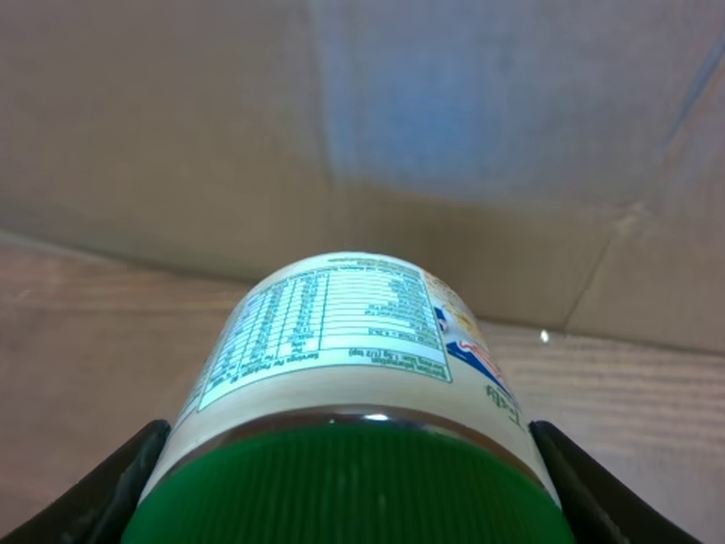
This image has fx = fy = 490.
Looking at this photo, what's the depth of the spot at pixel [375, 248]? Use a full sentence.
The range from the camera to the spot at pixel [375, 248] is 302mm.
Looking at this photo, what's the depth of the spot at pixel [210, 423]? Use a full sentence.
The range from the camera to the spot at pixel [210, 423] is 71mm.
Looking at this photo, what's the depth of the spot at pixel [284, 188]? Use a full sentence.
The range from the camera to the spot at pixel [284, 188] is 276mm.
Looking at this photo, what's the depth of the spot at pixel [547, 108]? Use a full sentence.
The range from the camera to the spot at pixel [547, 108] is 193mm.
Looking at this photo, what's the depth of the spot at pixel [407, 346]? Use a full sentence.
The range from the camera to the spot at pixel [407, 346] is 79mm.
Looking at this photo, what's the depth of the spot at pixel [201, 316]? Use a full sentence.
The range from the camera to the spot at pixel [201, 316] is 359mm.
